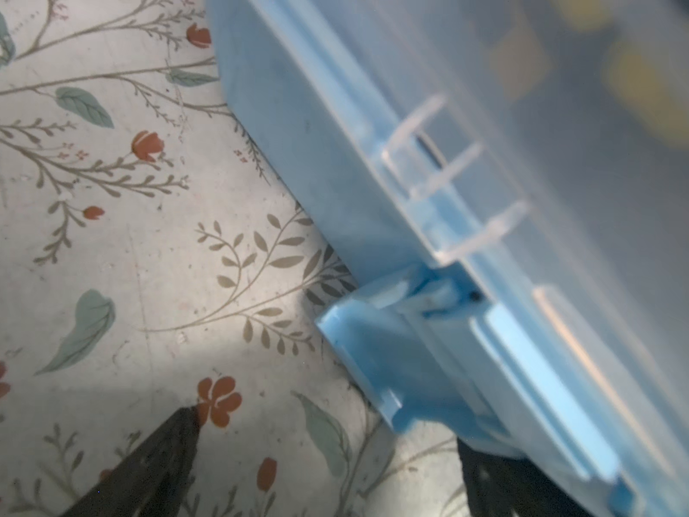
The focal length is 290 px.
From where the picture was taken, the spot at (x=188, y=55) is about 12.0 centimeters away.
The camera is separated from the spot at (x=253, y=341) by 10.6 centimeters.
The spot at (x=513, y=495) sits 7.0 centimeters from the camera.
